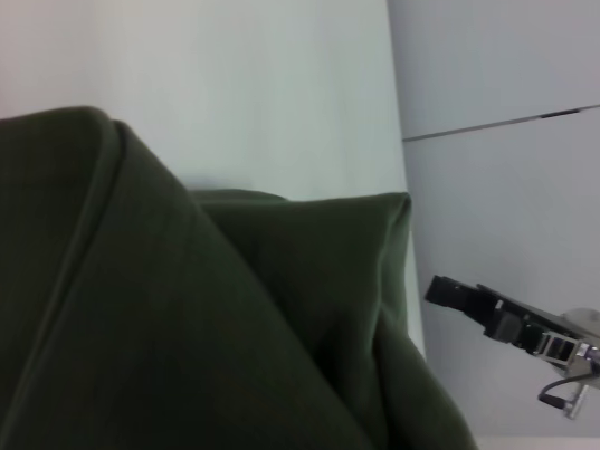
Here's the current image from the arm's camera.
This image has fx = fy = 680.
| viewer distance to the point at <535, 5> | 82.2 cm. |
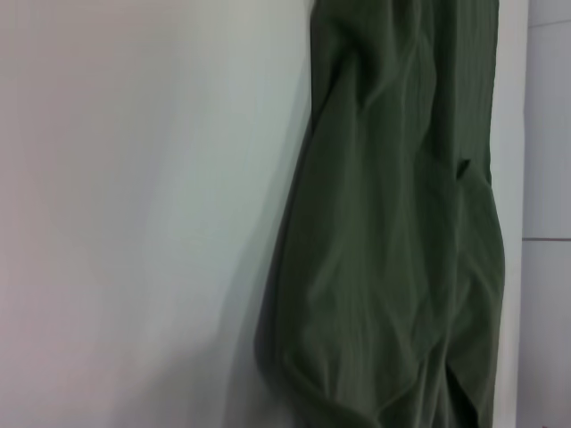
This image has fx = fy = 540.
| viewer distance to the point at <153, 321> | 15.6 cm. |
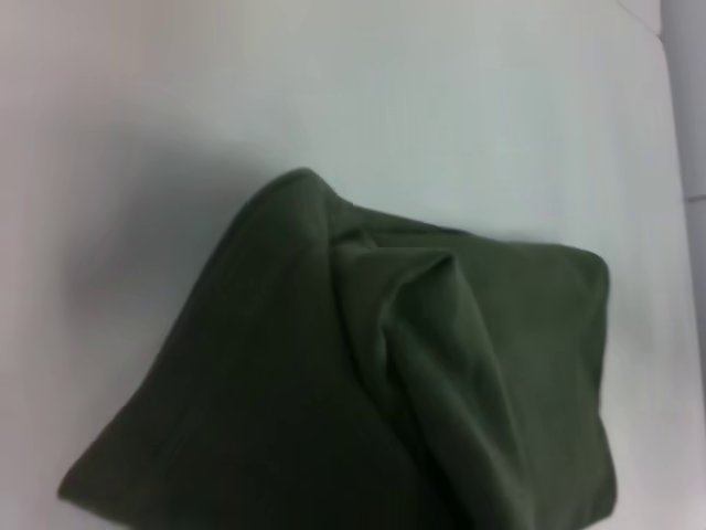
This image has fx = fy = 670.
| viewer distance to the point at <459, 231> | 42.2 cm. |
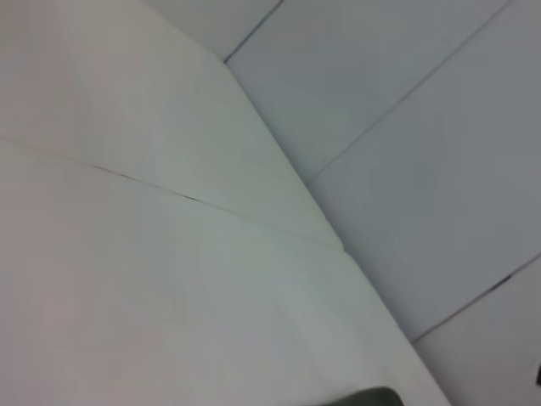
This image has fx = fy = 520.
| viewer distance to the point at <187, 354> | 40.9 cm. |
